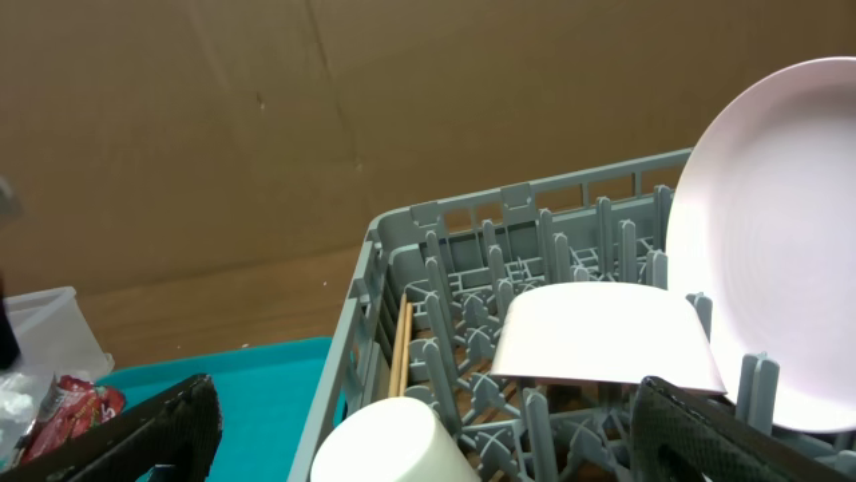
The thin wooden stick at [403, 307] sits 0.330 meters from the gripper's fingertips.
